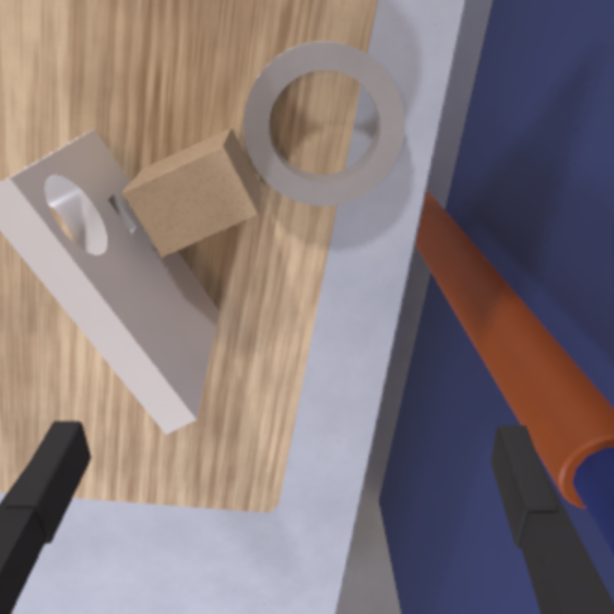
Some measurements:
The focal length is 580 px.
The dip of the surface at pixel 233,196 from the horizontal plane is 1°.
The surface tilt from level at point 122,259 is 90°.
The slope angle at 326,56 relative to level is 0°.
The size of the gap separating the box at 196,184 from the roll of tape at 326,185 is 6 mm.
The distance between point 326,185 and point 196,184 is 94 mm.
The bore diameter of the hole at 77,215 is 50 mm.
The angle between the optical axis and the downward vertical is 27°.
